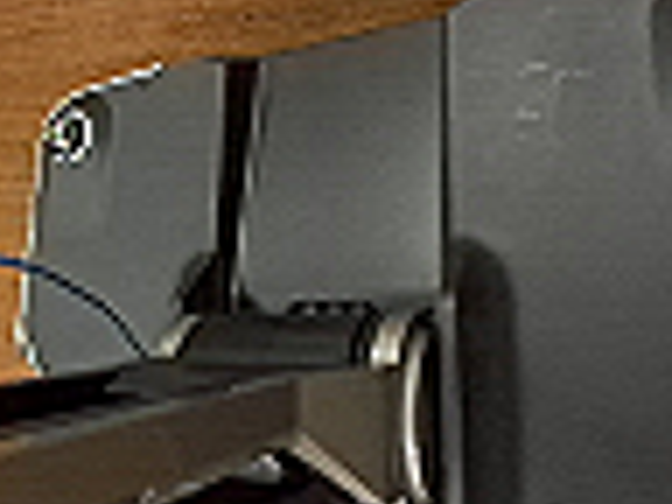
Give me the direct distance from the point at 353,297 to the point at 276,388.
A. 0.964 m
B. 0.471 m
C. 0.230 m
C. 0.230 m
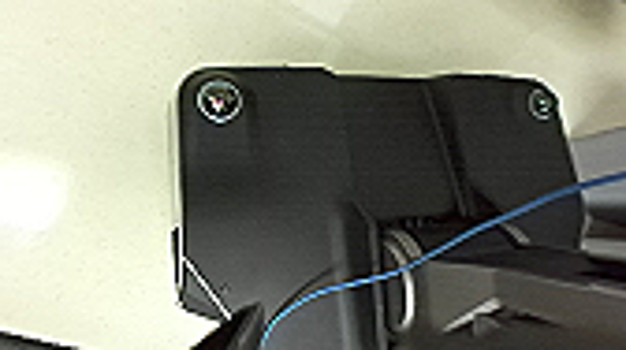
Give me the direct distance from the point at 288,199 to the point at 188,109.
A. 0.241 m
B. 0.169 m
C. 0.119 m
B. 0.169 m
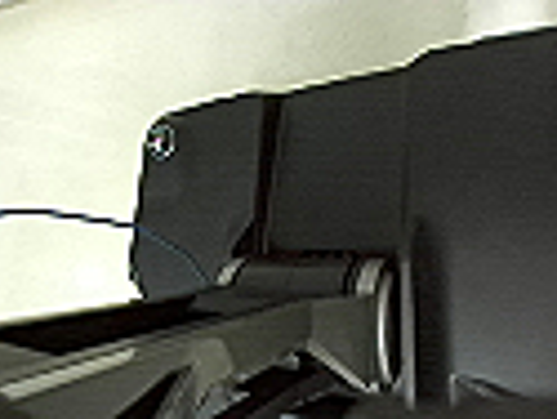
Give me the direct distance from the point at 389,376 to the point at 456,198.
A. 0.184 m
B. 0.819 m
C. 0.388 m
A. 0.184 m
